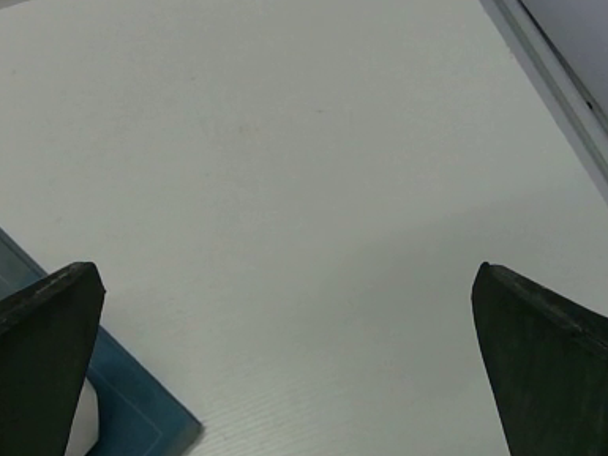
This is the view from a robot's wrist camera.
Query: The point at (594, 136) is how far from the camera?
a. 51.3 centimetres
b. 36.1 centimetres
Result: a
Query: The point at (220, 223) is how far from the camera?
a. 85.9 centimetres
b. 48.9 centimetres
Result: b
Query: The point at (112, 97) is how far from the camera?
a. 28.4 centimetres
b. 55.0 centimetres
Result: b
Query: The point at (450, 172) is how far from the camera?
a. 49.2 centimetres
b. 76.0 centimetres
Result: a
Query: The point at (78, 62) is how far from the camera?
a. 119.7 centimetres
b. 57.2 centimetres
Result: b
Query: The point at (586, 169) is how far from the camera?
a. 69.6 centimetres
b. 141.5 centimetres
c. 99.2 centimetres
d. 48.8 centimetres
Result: d
